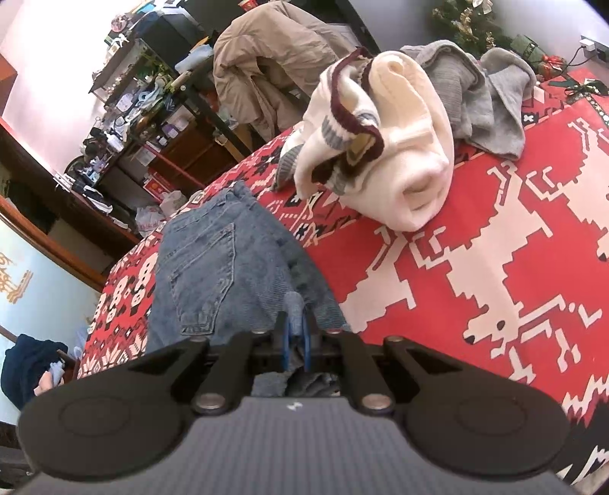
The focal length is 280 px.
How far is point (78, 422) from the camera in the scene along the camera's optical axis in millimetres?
38

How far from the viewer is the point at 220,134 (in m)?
1.582

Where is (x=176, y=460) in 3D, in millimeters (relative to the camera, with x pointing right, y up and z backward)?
(-21, -38, -37)

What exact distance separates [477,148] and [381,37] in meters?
1.317

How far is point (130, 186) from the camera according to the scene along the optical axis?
7.203ft

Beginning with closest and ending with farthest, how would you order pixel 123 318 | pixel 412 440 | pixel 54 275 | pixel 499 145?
pixel 412 440 → pixel 499 145 → pixel 123 318 → pixel 54 275

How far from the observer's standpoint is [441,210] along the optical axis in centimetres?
19.9

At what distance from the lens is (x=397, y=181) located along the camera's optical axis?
0.166m

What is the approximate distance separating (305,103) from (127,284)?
95.3 cm

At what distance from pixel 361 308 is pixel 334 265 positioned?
0.168 ft

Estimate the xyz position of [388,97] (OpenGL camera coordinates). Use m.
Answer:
(0.068, 0.111, -0.175)

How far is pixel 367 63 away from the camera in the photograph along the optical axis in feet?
0.634

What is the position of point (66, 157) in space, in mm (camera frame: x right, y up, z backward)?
(-2025, 835, -1817)

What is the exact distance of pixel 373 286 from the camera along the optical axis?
203 millimetres

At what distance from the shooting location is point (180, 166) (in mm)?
1718

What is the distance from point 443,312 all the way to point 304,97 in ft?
3.623

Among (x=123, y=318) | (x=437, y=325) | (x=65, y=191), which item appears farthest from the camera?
(x=65, y=191)

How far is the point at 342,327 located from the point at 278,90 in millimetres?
1043

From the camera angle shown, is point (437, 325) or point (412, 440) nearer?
point (412, 440)

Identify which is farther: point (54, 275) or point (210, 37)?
point (54, 275)

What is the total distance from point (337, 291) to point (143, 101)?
6.094 ft

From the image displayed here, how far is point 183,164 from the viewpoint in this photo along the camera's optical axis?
1710 millimetres

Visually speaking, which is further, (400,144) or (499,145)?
(499,145)
